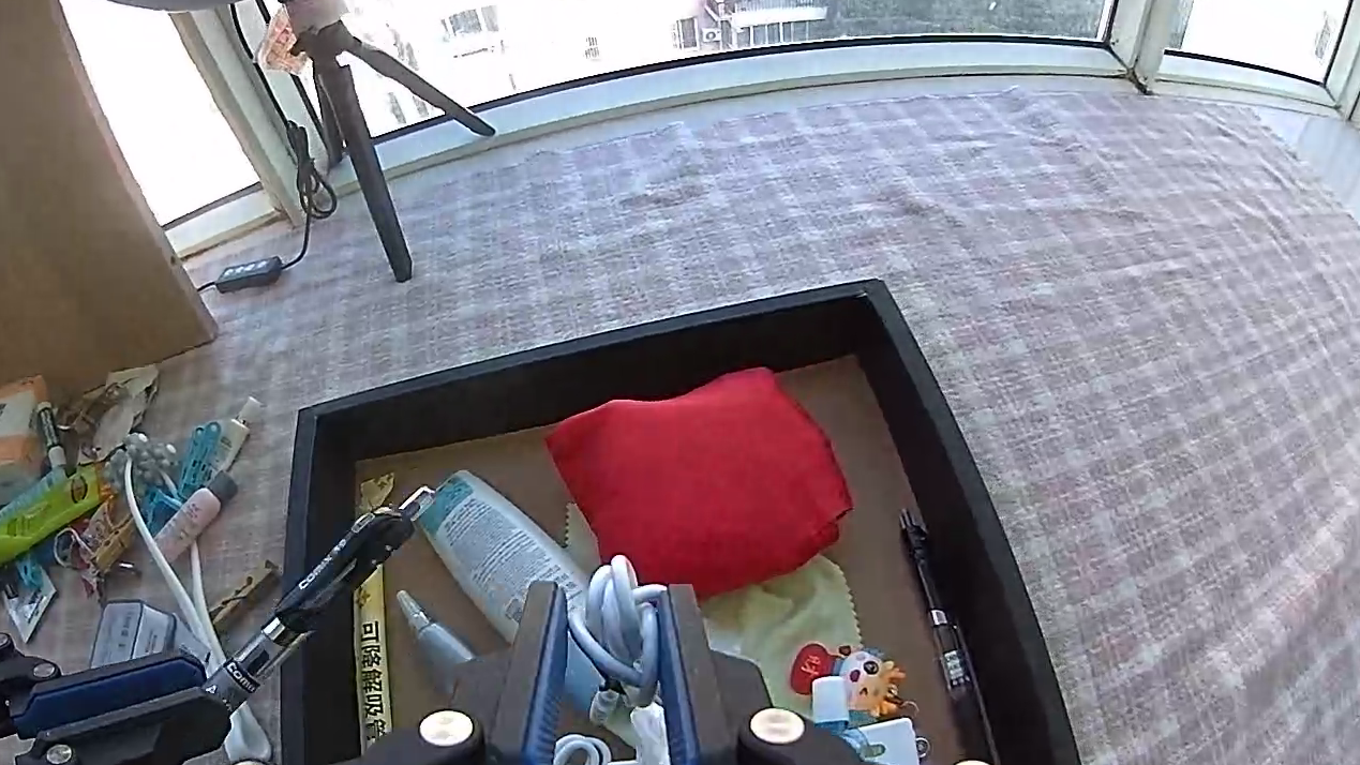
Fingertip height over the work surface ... 0.164 meters
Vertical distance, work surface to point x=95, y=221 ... 0.130 meters
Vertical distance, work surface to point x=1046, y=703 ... 0.049 meters
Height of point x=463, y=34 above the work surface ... 0.093 meters
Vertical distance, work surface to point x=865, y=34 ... 0.031 meters
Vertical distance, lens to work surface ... 0.291 meters
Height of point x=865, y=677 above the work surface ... 0.024 meters
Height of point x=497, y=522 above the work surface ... 0.028 meters
